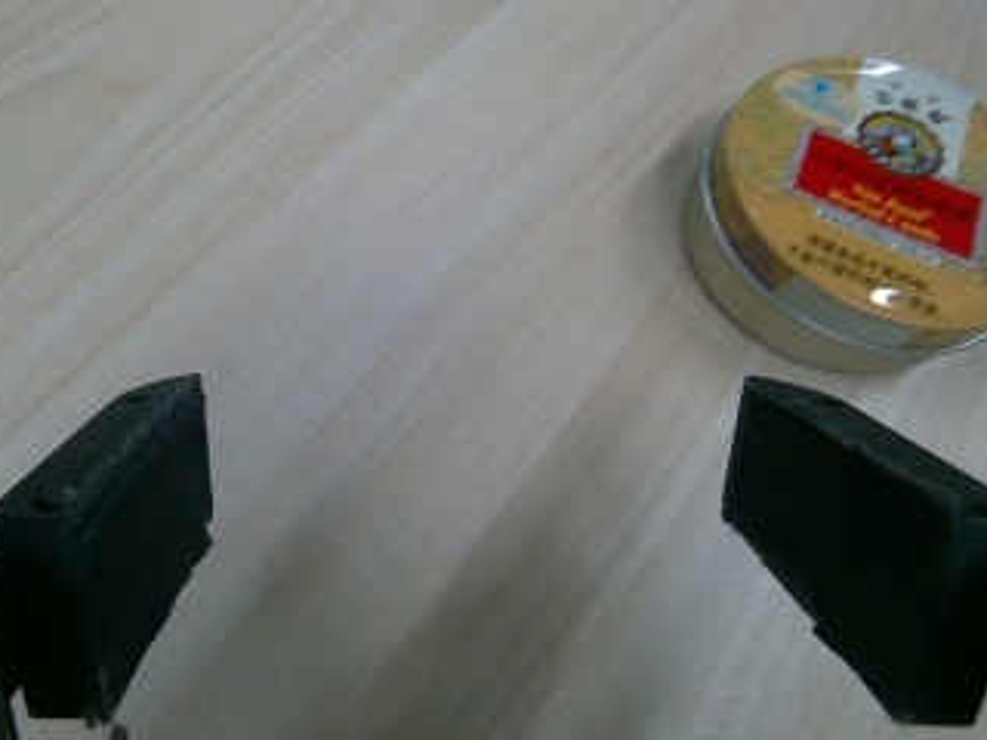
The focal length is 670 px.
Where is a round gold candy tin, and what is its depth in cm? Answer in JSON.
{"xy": [871, 217], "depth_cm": 13.4}
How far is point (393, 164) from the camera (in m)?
0.164
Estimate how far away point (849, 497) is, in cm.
7.3
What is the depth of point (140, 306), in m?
0.146
